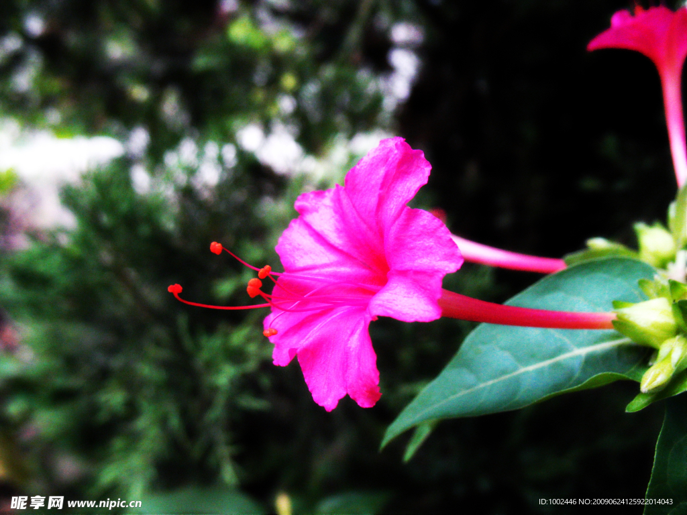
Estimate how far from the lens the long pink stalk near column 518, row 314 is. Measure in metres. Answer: about 0.070 m
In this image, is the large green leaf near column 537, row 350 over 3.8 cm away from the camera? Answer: yes
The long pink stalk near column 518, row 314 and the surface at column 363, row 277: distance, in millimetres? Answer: about 21 mm
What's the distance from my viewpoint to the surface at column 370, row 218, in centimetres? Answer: about 7.1 cm
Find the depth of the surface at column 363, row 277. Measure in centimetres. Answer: about 7.7 cm
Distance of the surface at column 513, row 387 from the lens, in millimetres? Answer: about 75 mm
